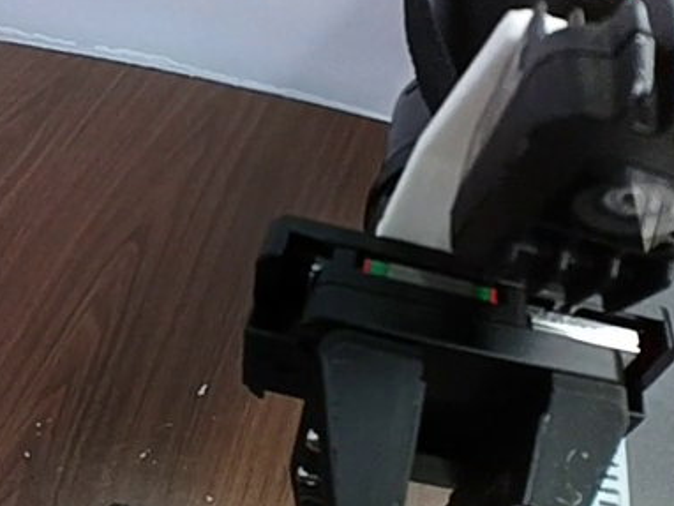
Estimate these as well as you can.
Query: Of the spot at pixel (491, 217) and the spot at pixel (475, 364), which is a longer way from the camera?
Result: It would be the spot at pixel (475, 364).
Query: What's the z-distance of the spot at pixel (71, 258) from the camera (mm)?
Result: I'd estimate 435 mm.
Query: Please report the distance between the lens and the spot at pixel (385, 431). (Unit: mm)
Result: 104 mm or so.
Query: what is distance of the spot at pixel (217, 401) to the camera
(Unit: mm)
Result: It's 380 mm away.
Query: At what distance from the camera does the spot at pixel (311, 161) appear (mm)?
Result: About 565 mm from the camera.
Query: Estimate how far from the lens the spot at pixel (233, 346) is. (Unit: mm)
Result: 411 mm, roughly.
